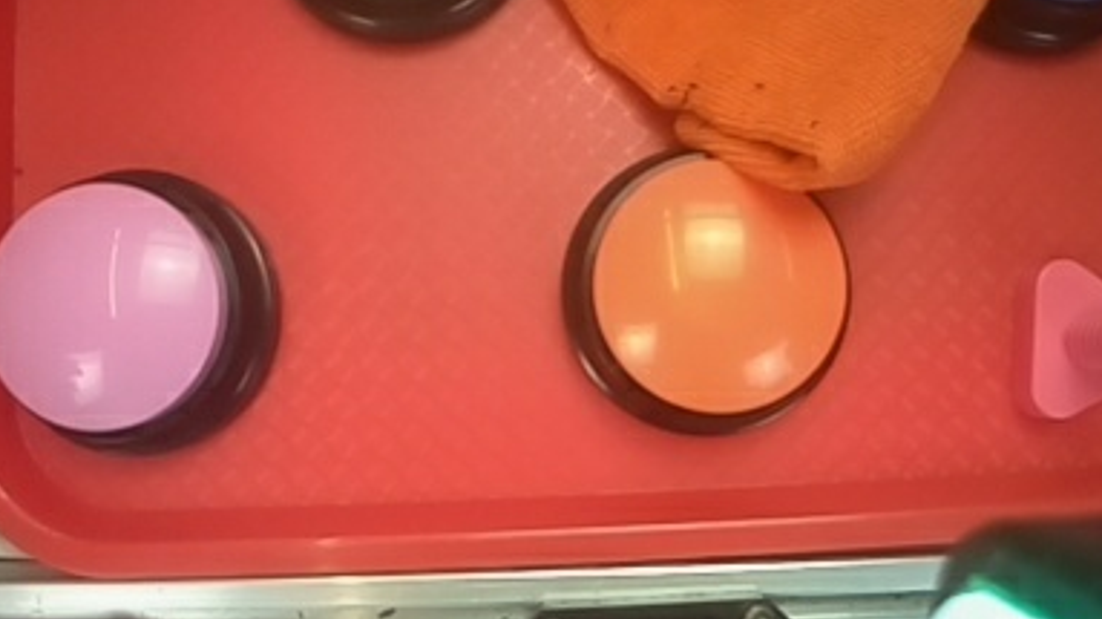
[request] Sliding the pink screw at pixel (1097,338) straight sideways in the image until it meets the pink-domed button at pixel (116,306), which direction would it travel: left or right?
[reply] Left.
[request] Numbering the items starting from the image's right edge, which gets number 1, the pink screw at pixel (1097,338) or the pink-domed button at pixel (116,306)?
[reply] The pink screw.
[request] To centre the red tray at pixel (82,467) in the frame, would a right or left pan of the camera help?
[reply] Left.
